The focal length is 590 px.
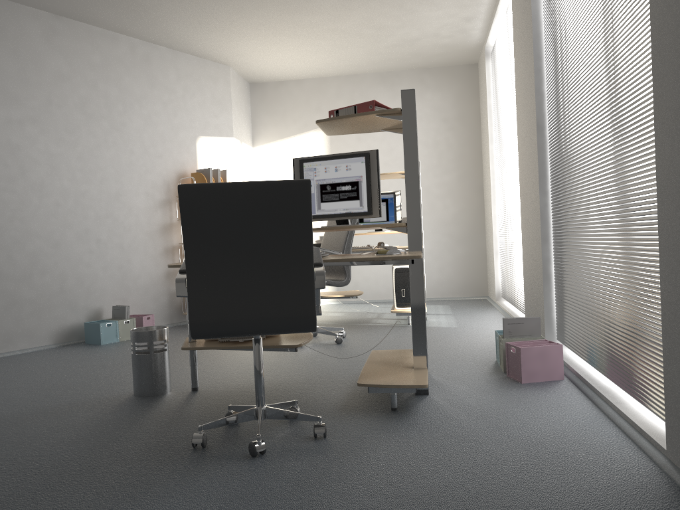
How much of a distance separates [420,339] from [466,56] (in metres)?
5.14

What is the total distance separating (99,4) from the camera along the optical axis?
517 centimetres

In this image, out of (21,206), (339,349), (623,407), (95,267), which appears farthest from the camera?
(95,267)

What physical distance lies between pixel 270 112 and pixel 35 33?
321 cm

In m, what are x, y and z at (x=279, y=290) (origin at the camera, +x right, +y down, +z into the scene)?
(-0.23, 0.14, 2.27)

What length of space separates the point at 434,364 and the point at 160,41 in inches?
178

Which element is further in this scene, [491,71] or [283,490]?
[491,71]

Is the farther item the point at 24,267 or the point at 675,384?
the point at 24,267

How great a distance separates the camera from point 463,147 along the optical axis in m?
7.52

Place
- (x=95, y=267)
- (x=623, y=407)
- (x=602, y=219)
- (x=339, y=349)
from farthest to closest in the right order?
(x=95, y=267) → (x=339, y=349) → (x=602, y=219) → (x=623, y=407)

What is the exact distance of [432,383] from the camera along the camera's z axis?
10.7 ft

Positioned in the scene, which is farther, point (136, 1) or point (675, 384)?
point (136, 1)

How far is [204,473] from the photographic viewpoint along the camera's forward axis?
83.3 inches

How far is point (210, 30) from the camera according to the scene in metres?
5.89

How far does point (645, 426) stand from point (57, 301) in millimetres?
4781

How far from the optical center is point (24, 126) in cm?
507

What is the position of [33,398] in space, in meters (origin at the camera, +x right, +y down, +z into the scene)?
(-1.76, 0.82, 3.37)

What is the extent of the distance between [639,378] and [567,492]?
811mm

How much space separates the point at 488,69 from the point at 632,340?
4898 mm

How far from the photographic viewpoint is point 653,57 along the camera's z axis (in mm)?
1941

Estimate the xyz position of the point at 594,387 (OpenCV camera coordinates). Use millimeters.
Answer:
(1220, 636, 2829)

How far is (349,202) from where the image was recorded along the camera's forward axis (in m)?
3.31

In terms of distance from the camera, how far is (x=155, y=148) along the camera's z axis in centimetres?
617
